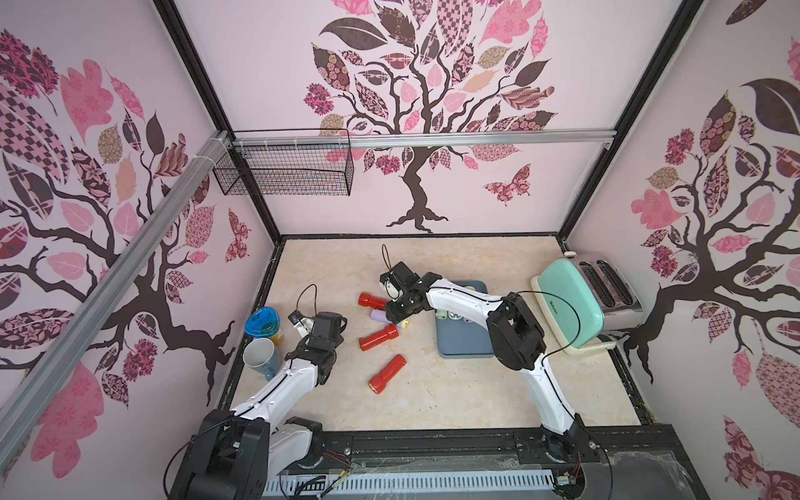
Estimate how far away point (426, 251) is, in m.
1.201
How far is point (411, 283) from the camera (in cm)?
78.7
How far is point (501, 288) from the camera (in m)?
1.075
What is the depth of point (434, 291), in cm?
69.6
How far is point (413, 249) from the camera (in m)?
1.207
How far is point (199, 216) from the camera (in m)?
0.821
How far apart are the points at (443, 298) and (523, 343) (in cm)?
18.9
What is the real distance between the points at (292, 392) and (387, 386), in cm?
37.3
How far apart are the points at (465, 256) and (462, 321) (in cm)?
30.0
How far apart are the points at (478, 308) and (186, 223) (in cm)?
75.3
